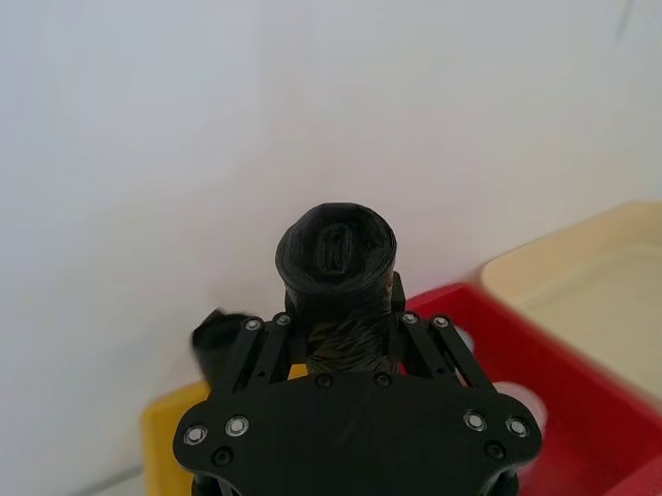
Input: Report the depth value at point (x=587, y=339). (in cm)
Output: 50.2 cm
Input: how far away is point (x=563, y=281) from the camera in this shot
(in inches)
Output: 22.7 in
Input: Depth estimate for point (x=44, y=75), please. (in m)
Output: 0.235 m
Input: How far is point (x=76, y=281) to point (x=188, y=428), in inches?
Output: 9.6 in
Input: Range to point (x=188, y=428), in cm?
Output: 10.3 cm
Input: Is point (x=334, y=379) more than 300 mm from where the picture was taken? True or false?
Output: False
